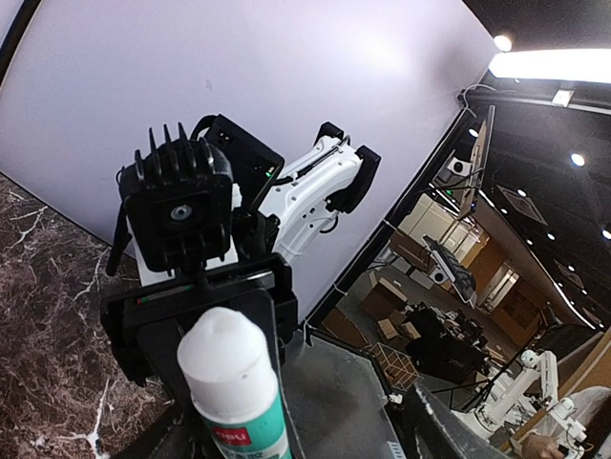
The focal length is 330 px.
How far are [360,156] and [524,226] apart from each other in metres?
5.492

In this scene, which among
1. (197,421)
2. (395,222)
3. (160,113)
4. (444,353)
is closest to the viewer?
(197,421)

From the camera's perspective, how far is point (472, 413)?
768mm

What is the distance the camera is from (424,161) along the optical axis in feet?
2.387

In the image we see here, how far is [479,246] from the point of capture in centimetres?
444.0

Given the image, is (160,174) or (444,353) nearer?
(160,174)

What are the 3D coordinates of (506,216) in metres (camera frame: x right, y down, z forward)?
(3.433, -0.233, 4.634)

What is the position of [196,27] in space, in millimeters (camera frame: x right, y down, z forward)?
(-206, -413, 558)

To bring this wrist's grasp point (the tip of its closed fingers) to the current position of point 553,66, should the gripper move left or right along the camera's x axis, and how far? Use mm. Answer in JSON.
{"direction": "right", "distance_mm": 422}

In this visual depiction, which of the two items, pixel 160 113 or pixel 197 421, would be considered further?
pixel 160 113

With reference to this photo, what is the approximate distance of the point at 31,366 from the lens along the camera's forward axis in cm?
29.4

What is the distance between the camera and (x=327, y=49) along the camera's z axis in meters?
0.610

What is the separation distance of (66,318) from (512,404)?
1.103m

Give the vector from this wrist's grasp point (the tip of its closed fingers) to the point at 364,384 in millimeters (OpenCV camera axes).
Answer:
(171, 345, 684)

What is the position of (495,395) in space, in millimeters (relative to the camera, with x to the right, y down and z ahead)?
(2070, 1720, 2705)

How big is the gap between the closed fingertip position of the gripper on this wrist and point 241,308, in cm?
6.0

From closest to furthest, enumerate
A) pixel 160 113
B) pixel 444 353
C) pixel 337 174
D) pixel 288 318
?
pixel 288 318, pixel 337 174, pixel 160 113, pixel 444 353

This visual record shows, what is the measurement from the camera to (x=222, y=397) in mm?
65

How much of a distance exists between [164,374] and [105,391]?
1.125ft

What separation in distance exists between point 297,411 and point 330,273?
355 mm

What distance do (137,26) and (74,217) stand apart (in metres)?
0.458

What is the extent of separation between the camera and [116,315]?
13.8 centimetres

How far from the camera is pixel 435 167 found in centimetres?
72.6

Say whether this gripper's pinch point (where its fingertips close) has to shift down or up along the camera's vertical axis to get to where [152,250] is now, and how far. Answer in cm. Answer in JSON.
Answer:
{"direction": "up", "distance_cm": 4.7}

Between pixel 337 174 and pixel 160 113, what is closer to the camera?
pixel 337 174

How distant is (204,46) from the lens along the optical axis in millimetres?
576

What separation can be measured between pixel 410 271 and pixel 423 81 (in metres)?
0.475
